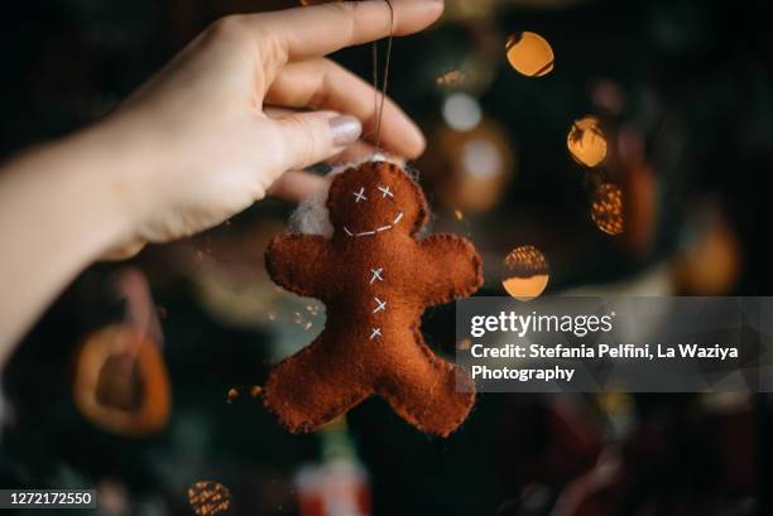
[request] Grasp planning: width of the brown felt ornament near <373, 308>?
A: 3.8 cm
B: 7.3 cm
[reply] B
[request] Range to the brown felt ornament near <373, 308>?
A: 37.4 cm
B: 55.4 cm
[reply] A
